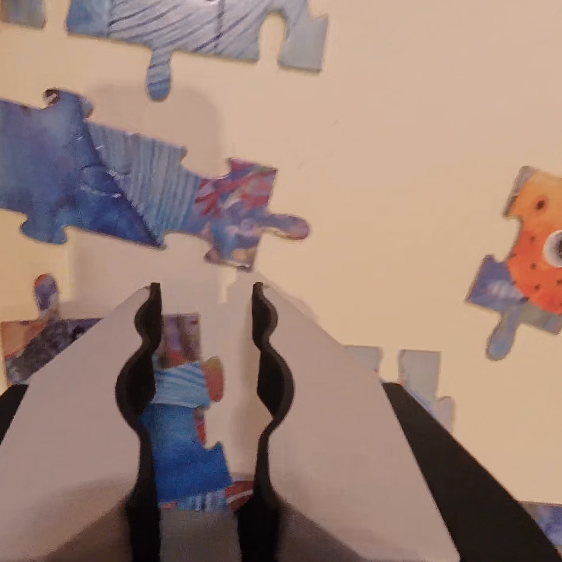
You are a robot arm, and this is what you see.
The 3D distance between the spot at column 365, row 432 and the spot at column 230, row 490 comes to 97 mm.
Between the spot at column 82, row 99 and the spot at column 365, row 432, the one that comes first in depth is the spot at column 365, row 432.
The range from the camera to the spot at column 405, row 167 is 169 mm.
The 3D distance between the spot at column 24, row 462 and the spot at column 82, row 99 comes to 123 mm.
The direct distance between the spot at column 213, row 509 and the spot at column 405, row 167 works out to 135 mm.
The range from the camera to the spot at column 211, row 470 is 159 mm.
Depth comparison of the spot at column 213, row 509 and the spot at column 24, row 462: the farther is the spot at column 213, row 509.
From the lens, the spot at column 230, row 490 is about 160 mm away.
